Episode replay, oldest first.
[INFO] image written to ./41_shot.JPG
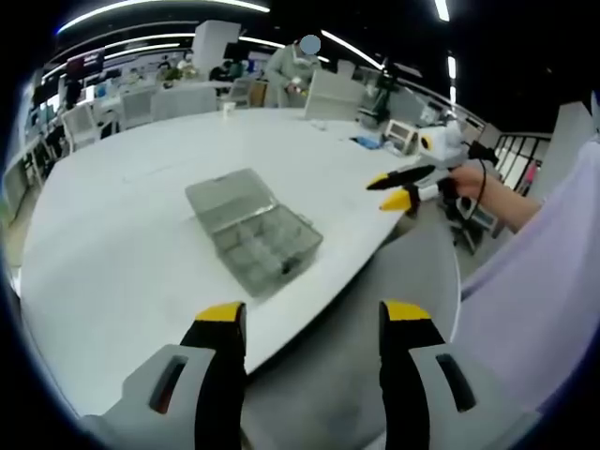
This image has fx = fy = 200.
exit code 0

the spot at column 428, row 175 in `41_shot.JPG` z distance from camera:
284 mm
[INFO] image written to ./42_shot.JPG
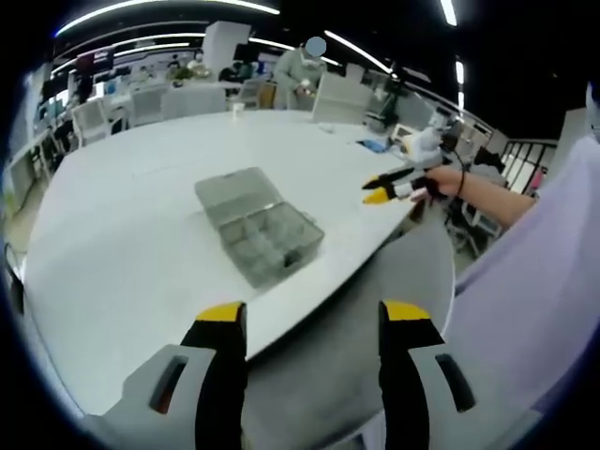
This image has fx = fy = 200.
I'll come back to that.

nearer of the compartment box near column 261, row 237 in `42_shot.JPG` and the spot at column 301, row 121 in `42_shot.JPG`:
The compartment box near column 261, row 237 in `42_shot.JPG`
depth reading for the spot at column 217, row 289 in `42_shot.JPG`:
284 mm
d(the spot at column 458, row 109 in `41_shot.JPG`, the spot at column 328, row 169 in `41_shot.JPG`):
5843 mm
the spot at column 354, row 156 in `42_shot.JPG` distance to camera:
909 mm
